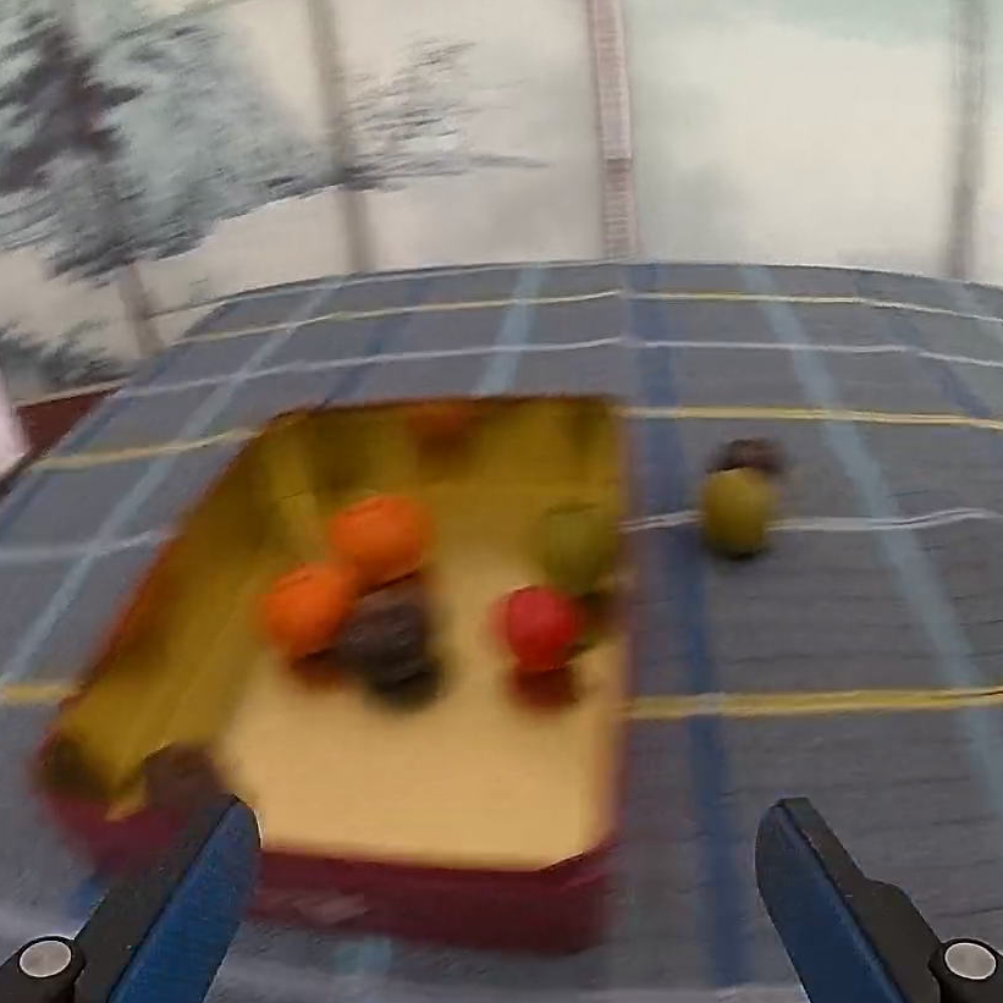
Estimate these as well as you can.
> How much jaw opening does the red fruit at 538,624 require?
0.028 metres
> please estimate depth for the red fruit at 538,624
0.263 metres
